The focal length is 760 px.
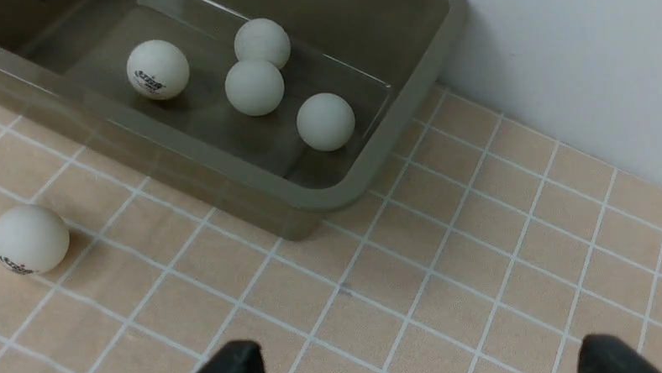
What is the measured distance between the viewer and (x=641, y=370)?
0.319ft

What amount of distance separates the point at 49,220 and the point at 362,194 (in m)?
0.18

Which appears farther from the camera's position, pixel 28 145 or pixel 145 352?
pixel 28 145

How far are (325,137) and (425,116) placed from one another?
0.10 m

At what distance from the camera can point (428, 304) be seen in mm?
481

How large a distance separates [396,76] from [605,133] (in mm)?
166

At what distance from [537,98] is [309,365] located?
0.903ft

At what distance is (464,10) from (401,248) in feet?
0.56

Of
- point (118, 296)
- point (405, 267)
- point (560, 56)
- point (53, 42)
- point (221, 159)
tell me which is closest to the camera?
point (221, 159)

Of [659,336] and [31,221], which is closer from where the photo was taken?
[31,221]

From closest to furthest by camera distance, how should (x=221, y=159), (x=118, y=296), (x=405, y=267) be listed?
1. (x=221, y=159)
2. (x=118, y=296)
3. (x=405, y=267)

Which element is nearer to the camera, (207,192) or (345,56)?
(207,192)

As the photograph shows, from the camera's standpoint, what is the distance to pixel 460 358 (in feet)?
1.51

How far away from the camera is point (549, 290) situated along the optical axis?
1.636 feet

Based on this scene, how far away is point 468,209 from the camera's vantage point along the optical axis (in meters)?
0.53

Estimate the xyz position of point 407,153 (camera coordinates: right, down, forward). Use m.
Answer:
(0.056, -0.024, 0.556)

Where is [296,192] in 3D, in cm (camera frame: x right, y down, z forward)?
(-1.8, 0.3, 41.0)

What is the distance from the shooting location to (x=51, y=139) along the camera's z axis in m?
0.52

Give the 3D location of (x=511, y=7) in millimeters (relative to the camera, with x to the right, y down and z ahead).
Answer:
(128, -127, 533)

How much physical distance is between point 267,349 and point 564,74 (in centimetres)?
29.1

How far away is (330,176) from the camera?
1.748 feet

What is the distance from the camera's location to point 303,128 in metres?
0.53

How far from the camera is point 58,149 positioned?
520 millimetres
